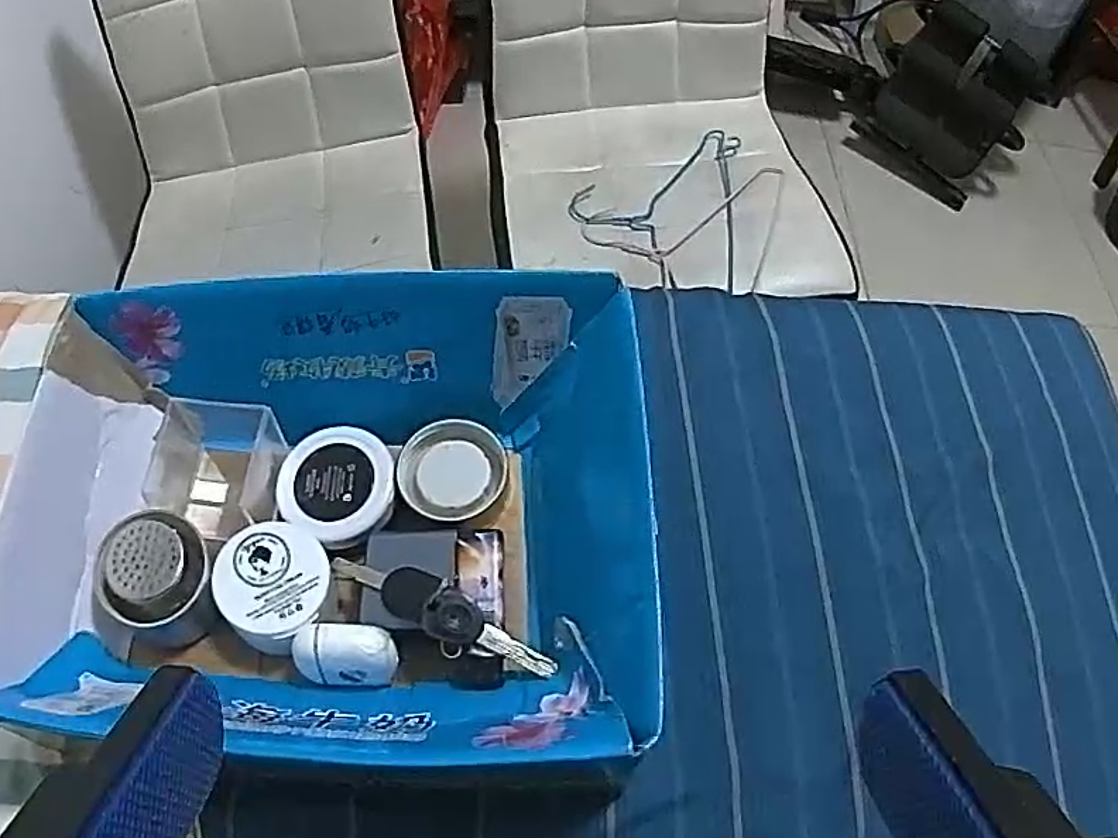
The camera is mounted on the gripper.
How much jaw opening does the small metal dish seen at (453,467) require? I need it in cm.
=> 6.3 cm.
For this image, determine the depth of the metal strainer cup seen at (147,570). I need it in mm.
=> 430 mm.
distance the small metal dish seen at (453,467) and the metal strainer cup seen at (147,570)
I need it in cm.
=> 18.1 cm.
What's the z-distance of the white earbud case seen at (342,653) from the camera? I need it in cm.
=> 42.9 cm.
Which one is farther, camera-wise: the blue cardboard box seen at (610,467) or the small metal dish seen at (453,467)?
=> The small metal dish.
